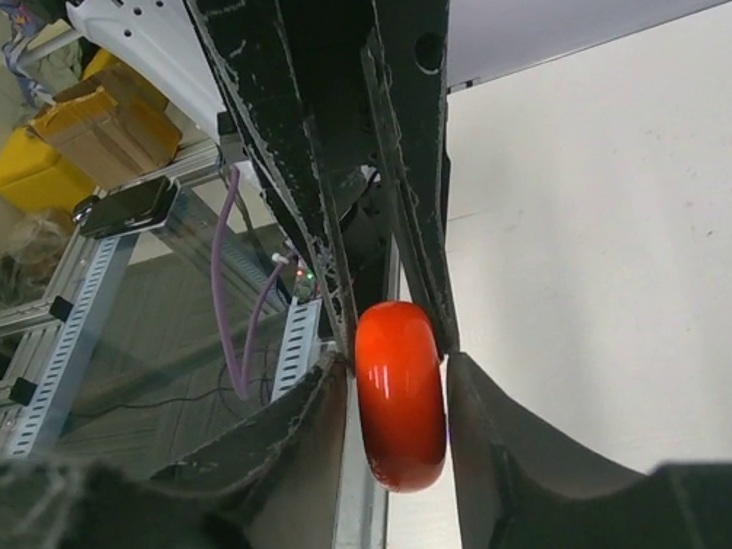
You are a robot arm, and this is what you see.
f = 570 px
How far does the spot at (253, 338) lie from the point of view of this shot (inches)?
Somewhere near 23.8 in.
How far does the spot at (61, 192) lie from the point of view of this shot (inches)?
Somewhere near 97.6 in.
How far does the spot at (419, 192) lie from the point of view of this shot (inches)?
Somewhere near 5.8 in.
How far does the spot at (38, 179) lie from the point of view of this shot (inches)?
Somewhere near 95.5 in.
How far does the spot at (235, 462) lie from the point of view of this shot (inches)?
Somewhere near 3.0 in.
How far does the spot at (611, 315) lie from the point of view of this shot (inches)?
Somewhere near 17.1 in.
